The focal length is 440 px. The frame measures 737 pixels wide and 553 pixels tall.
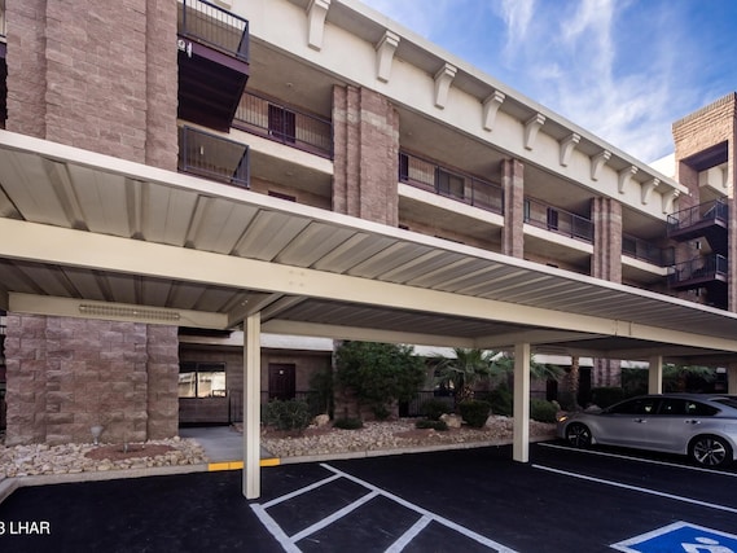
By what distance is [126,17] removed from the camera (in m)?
11.1

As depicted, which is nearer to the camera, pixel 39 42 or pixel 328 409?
pixel 39 42

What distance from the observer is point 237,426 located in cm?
1375

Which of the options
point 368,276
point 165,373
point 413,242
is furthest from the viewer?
point 165,373

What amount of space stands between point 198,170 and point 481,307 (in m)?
9.74

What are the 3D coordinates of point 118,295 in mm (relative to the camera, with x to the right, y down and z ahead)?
(-3890, 303, 6866)

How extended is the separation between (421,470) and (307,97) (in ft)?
45.4

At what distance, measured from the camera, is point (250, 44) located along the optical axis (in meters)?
14.1

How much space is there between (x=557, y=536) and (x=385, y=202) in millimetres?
12768

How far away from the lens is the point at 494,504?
6482 mm

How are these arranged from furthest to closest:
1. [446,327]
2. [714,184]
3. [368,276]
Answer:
[714,184], [446,327], [368,276]

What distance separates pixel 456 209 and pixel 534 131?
552 centimetres

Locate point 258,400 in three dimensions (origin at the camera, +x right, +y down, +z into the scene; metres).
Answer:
(-1.66, 1.88, 6.66)

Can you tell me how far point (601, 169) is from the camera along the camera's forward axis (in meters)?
23.4

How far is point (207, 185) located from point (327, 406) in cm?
1242

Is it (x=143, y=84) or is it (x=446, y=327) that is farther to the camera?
(x=143, y=84)

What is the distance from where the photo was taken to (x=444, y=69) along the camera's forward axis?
17.2 m

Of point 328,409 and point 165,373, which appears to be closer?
point 165,373

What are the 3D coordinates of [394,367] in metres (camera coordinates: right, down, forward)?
(0.83, 2.88, 13.94)

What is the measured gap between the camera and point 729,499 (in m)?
6.89

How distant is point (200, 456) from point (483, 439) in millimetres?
7247

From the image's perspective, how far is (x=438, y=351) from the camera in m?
19.4

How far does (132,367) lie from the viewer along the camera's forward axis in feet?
34.4
